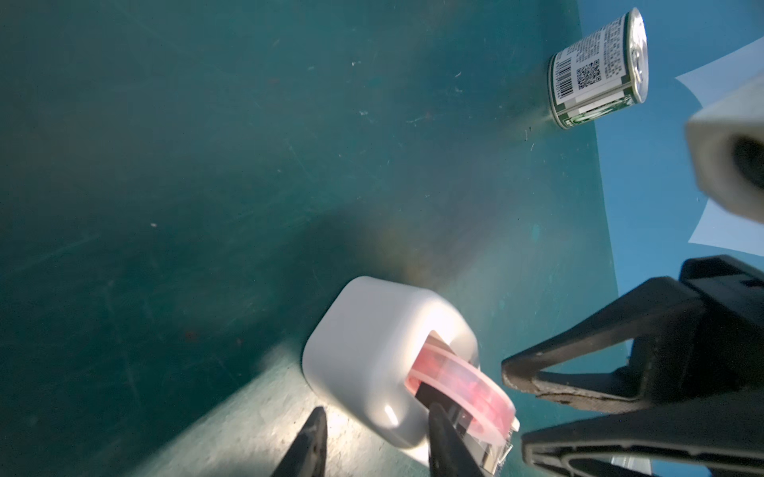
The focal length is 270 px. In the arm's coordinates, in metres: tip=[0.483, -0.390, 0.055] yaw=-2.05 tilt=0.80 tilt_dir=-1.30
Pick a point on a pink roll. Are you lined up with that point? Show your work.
Pink roll: pixel (455, 384)
Where the gripper would land if it went straight down: (379, 395)
Error right in the picture ≈ 0.022 m
Error up in the picture ≈ 0.003 m
Picture right, in the arm's axes = (cos(yaw), sin(yaw)) = (cos(-2.05), sin(-2.05)) = (-0.461, -0.887)
Picture up, in the arm's axes = (-sin(yaw), cos(yaw)) = (0.887, -0.461)
Move = error right · picture right + error up · picture up = 0.022 · (-0.461, -0.887) + 0.003 · (0.887, -0.461) = (-0.007, -0.021) m
New position = tip + move = (0.483, -0.390) + (-0.007, -0.021) = (0.476, -0.411) m
Distance to move = √((-0.007)² + (-0.021)²) = 0.022 m
Lined up (within 0.02 m)? 0.022 ≥ 0.02, so no
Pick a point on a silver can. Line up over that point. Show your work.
Silver can: pixel (599, 67)
Where the gripper would land if it went straight down: (379, 395)
Error right in the picture ≈ 0.230 m
Error up in the picture ≈ 0.199 m
Picture right, in the arm's axes = (cos(yaw), sin(yaw)) = (cos(-2.05), sin(-2.05)) = (-0.461, -0.887)
Picture up, in the arm's axes = (-sin(yaw), cos(yaw)) = (0.887, -0.461)
Move = error right · picture right + error up · picture up = 0.230 · (-0.461, -0.887) + 0.199 · (0.887, -0.461) = (0.070, -0.296) m
New position = tip + move = (0.483, -0.390) + (0.070, -0.296) = (0.553, -0.686) m
Distance to move = √(0.070² + (-0.296)²) = 0.304 m
Lined up before the move (within 0.02 m)? 0.304 ≥ 0.02, so no
